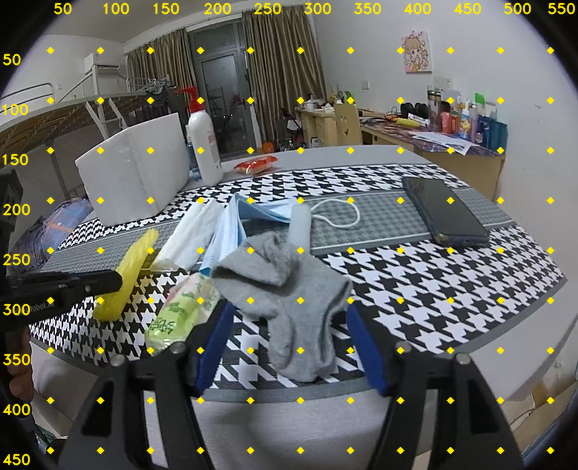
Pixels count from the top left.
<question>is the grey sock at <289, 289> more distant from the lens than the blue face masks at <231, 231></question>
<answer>No</answer>
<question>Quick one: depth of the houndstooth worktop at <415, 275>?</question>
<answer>16.3 cm</answer>
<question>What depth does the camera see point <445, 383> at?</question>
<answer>5.5 cm</answer>
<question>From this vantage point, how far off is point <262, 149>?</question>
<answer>357.0 cm</answer>
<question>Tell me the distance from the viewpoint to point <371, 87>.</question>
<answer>158.7 cm</answer>
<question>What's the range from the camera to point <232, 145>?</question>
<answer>365.1 cm</answer>
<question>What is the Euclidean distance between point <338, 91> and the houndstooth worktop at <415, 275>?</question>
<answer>295.2 cm</answer>
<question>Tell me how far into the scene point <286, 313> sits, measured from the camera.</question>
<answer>13.6 cm</answer>
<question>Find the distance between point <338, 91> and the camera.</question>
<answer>227.2 cm</answer>
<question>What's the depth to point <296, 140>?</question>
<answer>286.2 cm</answer>
